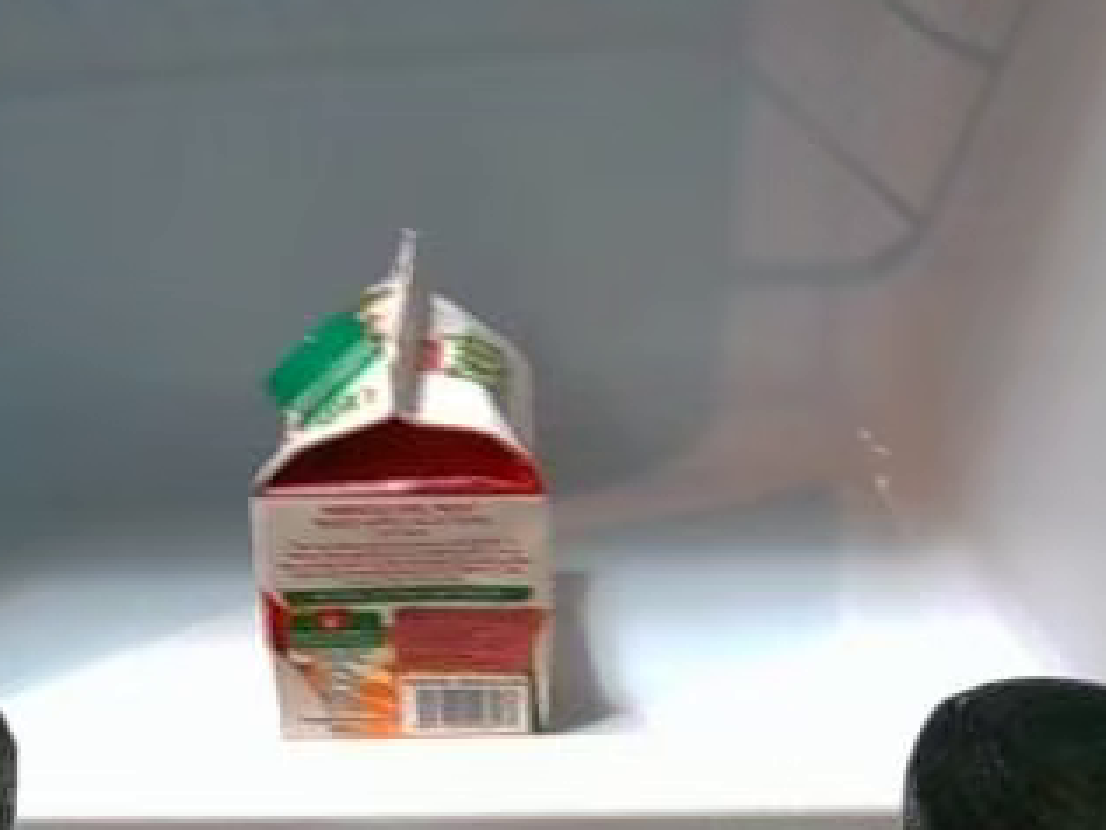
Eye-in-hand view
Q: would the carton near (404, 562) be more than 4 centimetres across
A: yes
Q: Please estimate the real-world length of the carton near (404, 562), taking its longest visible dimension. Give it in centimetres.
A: 11.3 centimetres
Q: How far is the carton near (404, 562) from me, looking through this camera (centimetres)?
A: 32.7 centimetres
